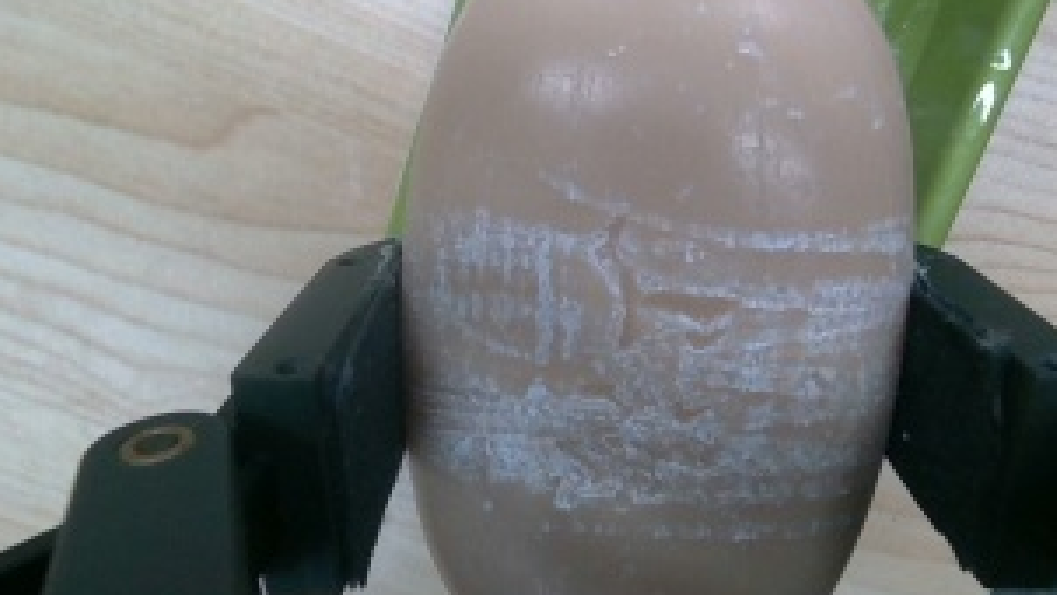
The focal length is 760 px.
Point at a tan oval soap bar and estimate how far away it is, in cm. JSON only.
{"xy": [659, 229], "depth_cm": 7.1}
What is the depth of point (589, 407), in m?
0.076
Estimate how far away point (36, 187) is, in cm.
16.3
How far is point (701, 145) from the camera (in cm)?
6.9
